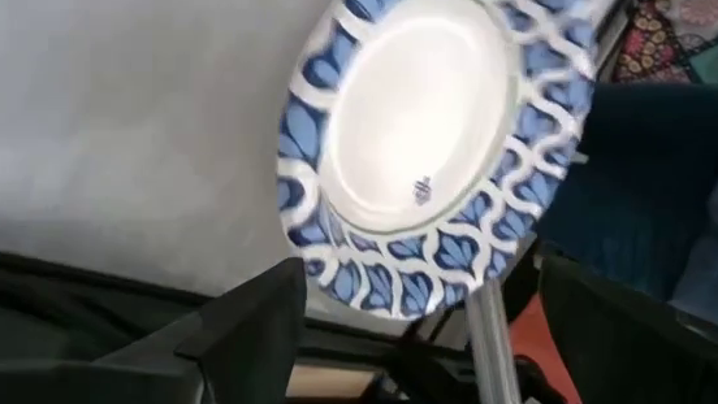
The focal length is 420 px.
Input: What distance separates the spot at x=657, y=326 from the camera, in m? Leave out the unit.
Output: 0.065
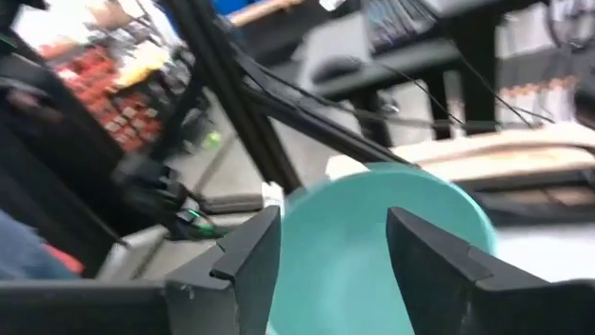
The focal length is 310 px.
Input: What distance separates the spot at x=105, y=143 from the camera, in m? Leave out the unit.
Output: 1.537
